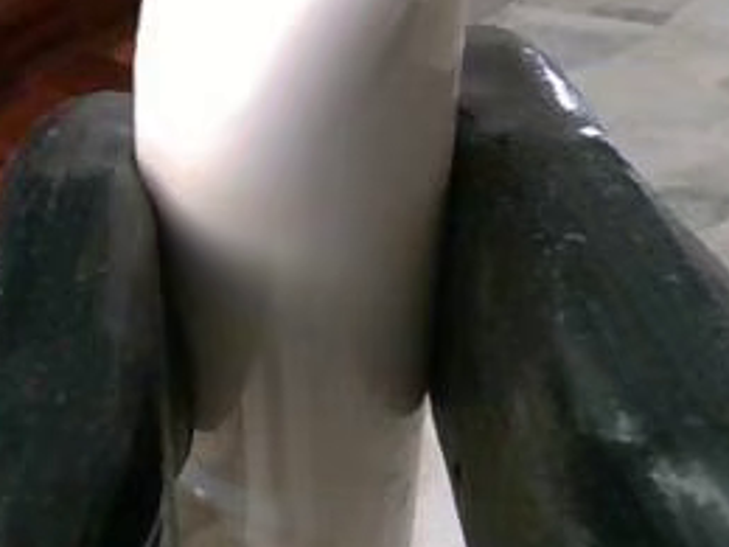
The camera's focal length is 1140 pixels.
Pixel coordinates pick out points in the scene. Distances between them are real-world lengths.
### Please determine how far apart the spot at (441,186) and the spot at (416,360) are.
~0.7 in.

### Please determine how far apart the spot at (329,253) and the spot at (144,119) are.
~0.6 in.

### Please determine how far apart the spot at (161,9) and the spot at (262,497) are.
~1.6 in.

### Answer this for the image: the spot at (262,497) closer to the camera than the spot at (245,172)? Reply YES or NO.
NO.

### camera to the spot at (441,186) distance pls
~2.9 in.

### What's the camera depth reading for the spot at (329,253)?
~2.8 in.

